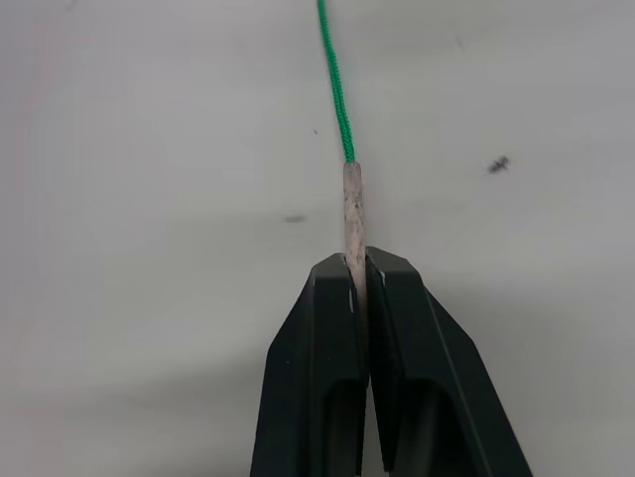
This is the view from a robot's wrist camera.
[INFO] farther item, the spot at pixel <445, 51> vs the spot at pixel <434, 217>: the spot at pixel <445, 51>
[INFO] farther item, the spot at pixel <414, 321> vs the spot at pixel <321, 256>: the spot at pixel <321, 256>
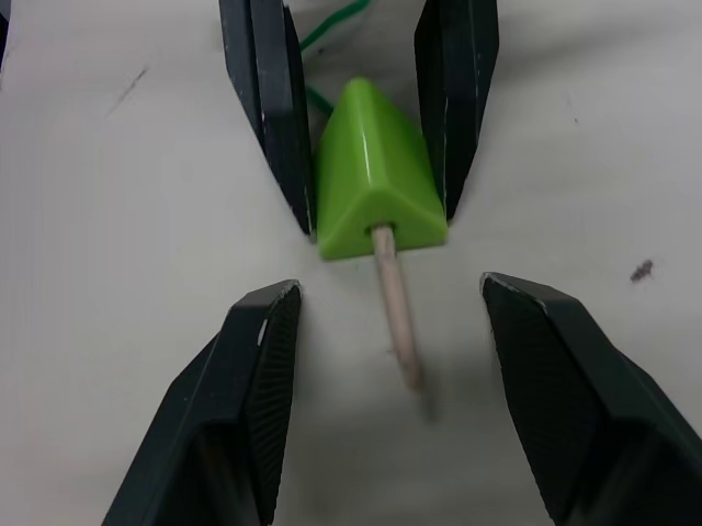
[INFO] farther item, the spot at pixel <326, 31> vs the spot at pixel <414, 263>: the spot at pixel <326, 31>
[INFO] farther item, the spot at pixel <237, 330> vs the spot at pixel <256, 126>: the spot at pixel <256, 126>
